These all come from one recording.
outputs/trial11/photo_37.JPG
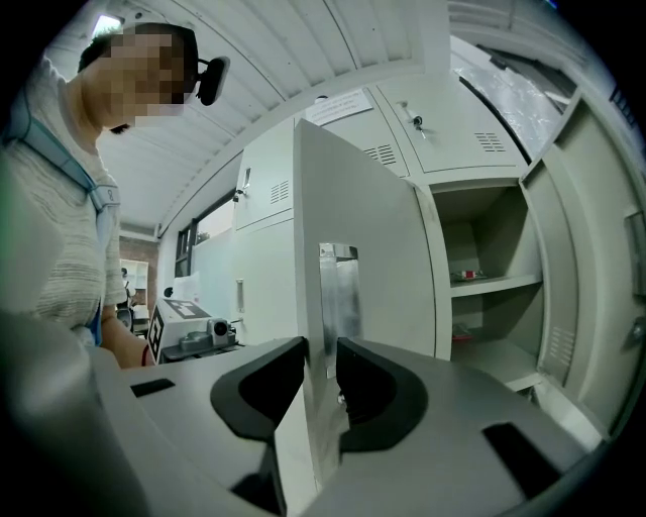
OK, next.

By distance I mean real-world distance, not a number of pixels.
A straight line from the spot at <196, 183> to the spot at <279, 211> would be 2474 millimeters long.
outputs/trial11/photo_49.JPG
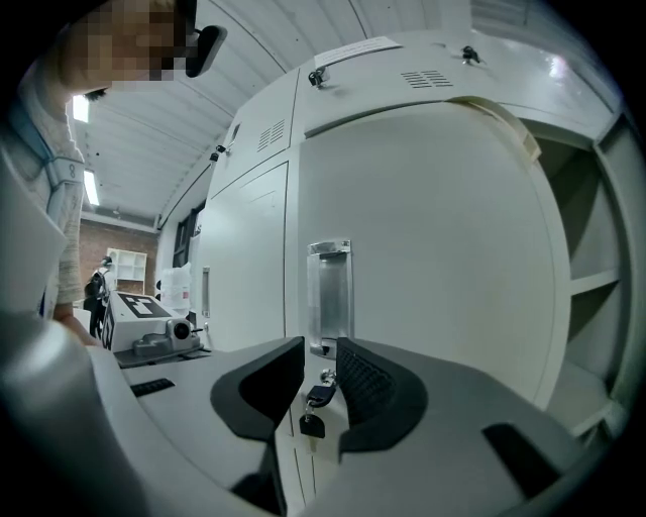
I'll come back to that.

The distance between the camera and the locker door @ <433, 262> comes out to 105 millimeters.
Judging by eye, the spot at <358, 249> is 134 millimeters from the camera.
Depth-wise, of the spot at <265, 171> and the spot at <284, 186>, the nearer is the spot at <284, 186>.
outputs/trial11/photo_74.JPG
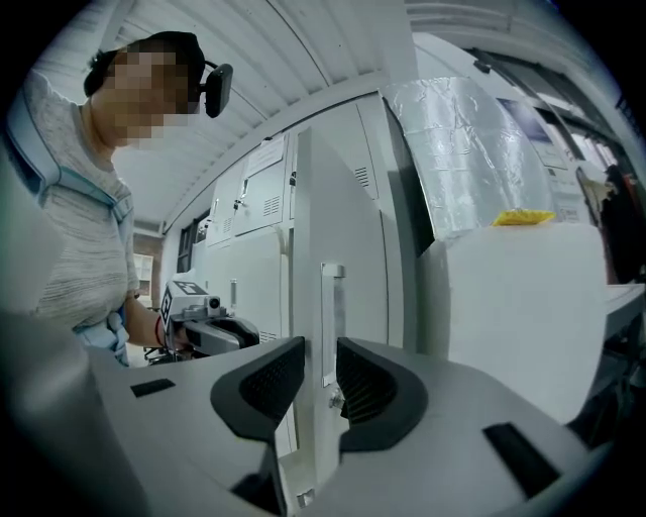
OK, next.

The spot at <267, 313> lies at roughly 441 millimeters from the camera.
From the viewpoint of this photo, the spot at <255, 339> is 180 millimeters away.
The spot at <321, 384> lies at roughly 102 millimeters from the camera.
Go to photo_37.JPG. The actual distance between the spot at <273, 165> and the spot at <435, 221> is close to 503 millimeters.
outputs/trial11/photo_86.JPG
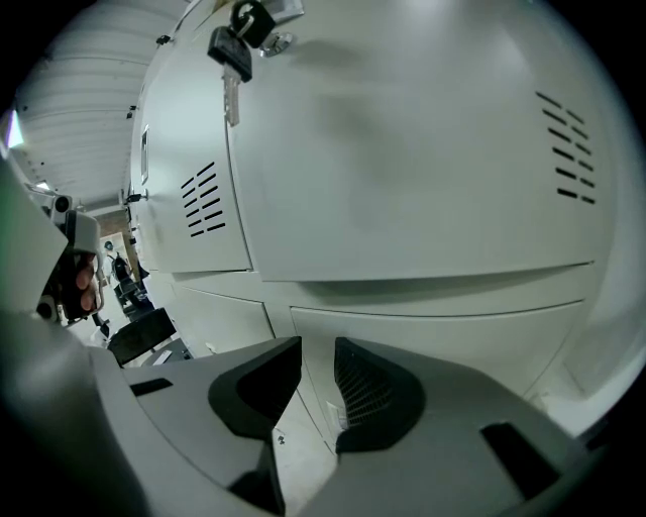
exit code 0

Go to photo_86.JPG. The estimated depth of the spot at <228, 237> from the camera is 120 millimeters.
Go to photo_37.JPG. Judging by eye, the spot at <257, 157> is 516 millimeters from the camera.
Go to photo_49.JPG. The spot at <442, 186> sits 106 millimeters from the camera.
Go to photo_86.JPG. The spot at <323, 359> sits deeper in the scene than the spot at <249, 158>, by 62 millimeters.
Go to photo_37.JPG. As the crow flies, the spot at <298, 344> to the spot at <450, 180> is 376 millimeters.
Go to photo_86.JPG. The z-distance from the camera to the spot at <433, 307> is 76 millimeters.
